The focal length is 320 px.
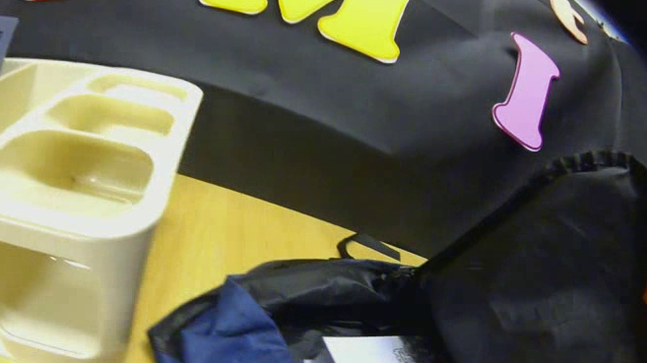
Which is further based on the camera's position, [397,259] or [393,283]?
[397,259]

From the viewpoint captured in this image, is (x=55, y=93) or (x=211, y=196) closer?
(x=55, y=93)

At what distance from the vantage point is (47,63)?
200mm

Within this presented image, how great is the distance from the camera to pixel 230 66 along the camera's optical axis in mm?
451

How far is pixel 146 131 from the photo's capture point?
207mm

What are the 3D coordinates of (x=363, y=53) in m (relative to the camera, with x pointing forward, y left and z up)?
(0.481, -0.080, 0.244)

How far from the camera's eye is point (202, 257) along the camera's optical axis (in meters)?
0.32

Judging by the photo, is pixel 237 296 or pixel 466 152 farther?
pixel 466 152

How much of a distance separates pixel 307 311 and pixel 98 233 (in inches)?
7.65

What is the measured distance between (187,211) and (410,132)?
0.39 m

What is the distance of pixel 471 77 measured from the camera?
20.02 inches

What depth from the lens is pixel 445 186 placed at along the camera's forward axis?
576mm

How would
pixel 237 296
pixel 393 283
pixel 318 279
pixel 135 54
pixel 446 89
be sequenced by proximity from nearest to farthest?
pixel 237 296
pixel 318 279
pixel 393 283
pixel 135 54
pixel 446 89

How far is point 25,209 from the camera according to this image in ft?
0.25

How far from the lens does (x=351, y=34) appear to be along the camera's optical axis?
0.47 m

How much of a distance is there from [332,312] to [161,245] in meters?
0.20

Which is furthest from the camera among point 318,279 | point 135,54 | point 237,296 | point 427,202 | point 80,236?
point 427,202

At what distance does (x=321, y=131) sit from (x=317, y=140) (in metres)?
0.02

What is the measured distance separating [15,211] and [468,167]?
632 millimetres

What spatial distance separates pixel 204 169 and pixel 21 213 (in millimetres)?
431

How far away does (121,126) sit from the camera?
0.658 ft

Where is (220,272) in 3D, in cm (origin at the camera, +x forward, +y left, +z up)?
(31.0, 11.1, -11.2)

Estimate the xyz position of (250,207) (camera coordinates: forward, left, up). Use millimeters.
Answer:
(495, 118, -46)
